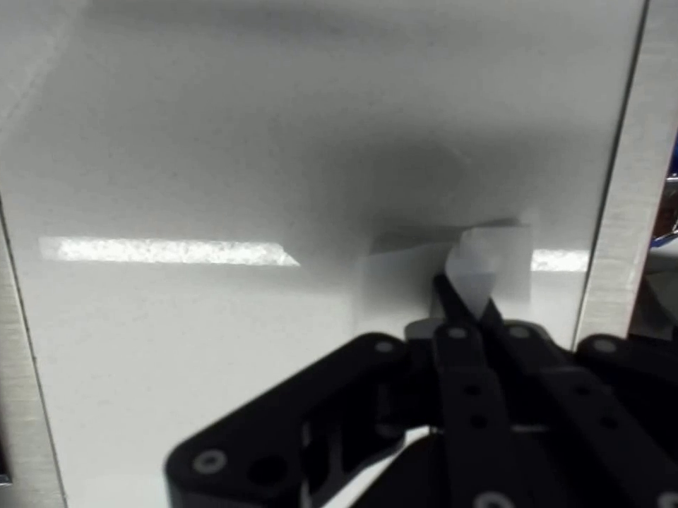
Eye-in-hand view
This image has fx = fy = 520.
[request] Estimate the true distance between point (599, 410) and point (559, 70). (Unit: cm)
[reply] 9.8 centimetres.
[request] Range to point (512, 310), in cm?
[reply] 17.2 centimetres.
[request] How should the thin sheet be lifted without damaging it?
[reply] Pinch it lightly and lift it slowly, since thin material like this could tear or crumple.
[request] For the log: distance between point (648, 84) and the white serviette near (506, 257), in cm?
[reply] 6.4 centimetres.
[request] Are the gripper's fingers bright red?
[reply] No, they're black.
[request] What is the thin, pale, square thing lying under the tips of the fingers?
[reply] It looks like a thin sheet of paper or tissue.
